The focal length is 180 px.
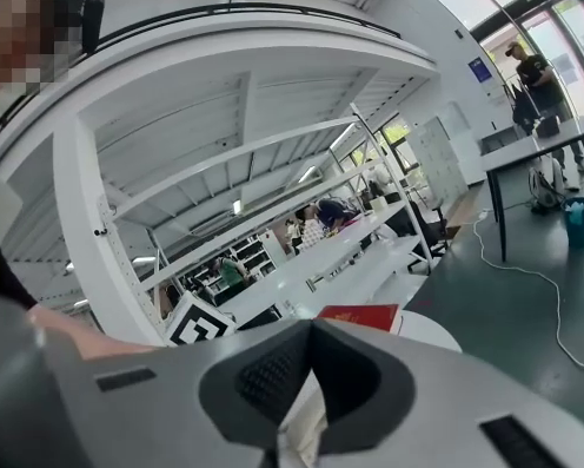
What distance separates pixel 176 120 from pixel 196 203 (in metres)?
1.043

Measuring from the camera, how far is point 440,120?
2595 millimetres

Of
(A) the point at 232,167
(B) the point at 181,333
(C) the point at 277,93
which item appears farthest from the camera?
(C) the point at 277,93

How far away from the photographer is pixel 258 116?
2203 mm

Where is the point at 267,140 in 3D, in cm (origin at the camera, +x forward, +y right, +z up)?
(104.3, -16.1, 58.3)

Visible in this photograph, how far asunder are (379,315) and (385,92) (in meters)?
4.636

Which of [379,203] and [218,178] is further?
[379,203]

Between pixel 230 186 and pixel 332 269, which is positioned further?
pixel 332 269

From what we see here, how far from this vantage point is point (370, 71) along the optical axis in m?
1.925

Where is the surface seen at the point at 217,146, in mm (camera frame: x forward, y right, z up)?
(2396, -1124, 1270)

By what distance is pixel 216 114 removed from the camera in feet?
5.918

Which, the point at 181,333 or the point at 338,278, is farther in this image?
the point at 338,278

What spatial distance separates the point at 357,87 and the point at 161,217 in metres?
3.235

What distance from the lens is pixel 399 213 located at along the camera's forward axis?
173.8cm

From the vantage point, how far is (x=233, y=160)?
1.087 metres

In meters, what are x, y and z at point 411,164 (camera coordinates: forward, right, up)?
(4.217, 3.393, 2.010)

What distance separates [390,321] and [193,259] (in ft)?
2.950

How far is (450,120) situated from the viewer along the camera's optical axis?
242.6cm

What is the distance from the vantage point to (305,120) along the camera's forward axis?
2917 millimetres

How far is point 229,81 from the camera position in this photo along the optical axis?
144.9cm

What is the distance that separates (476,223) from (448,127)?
2.634m

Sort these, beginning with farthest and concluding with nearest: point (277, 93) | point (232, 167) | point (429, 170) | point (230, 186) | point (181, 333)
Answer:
point (429, 170) > point (277, 93) > point (230, 186) > point (232, 167) > point (181, 333)

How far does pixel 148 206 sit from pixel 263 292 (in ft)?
2.980
